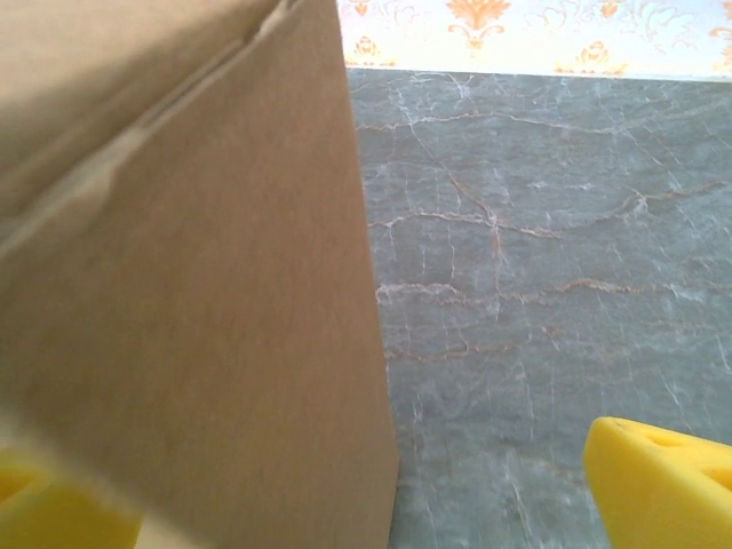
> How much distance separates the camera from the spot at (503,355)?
About 18.1cm.
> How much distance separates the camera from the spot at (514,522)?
About 15.2cm.
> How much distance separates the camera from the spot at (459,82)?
About 26.5cm.
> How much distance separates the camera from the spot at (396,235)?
About 21.7cm.
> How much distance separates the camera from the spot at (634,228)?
About 20.1cm.
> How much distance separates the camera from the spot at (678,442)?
About 7.8cm.
